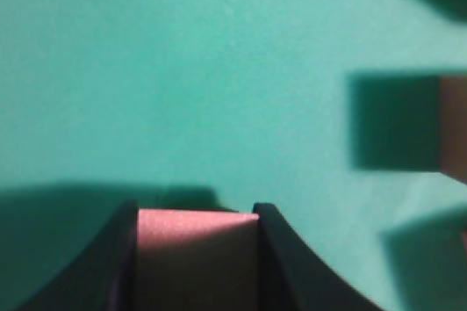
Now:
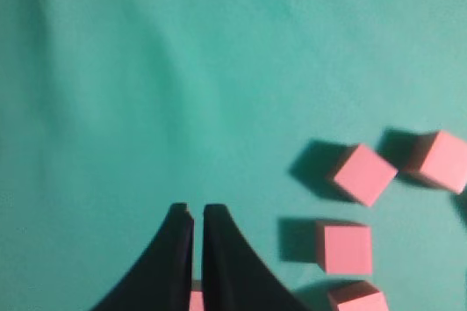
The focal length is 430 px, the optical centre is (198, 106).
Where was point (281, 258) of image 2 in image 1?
[359, 164]
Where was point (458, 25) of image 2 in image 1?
out of view
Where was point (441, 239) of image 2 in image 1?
out of view
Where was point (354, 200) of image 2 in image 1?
out of view
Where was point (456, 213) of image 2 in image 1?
out of view
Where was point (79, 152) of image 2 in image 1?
out of view
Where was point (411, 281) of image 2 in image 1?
out of view
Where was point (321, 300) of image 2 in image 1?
[449, 249]
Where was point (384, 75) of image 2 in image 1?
out of view
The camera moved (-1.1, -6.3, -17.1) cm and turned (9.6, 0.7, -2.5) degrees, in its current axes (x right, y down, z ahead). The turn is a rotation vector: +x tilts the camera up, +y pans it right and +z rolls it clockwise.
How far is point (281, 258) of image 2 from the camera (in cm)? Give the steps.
Match in image 1: (359, 164)
Lens distortion: small
Corrected for the turn = (359, 164) rotated by (-9.6, -0.7, 2.5) degrees = (355, 247)
Parallax in x = 355 - 281 = 74 px
Pixels from centre = 355 - 198 = 157 px
Depth = (focal length * move right - pixels from centre * move ahead) / parallax = (430 * (-1.1) - 157 * (-17.1)) / 74 = (-473 - (-2684.7)) / 74 = 2211.7 / 74 = 29.9 cm
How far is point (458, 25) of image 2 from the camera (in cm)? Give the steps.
Match in image 1: out of view, so can't triangulate
Depth by eye: about 31.3 cm
